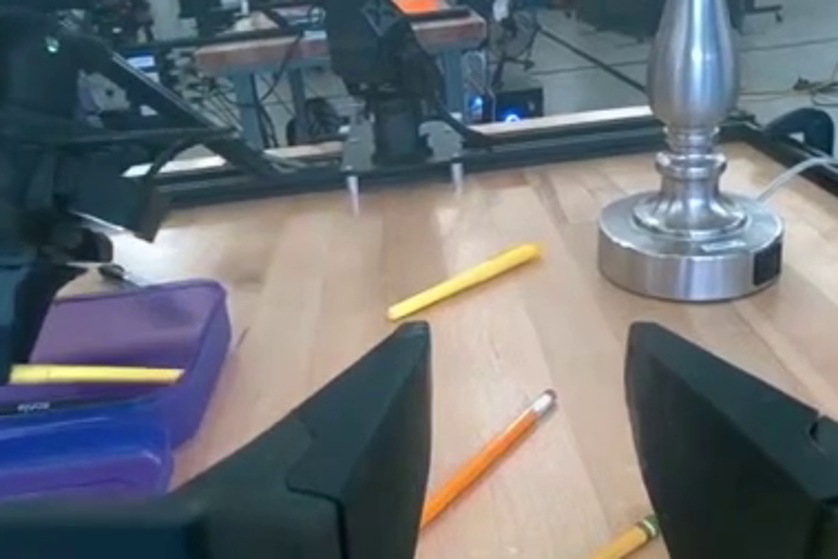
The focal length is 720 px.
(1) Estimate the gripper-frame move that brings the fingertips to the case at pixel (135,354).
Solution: left 214 mm / down 158 mm / forward 298 mm
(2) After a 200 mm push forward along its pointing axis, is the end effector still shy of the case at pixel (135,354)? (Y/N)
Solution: Y
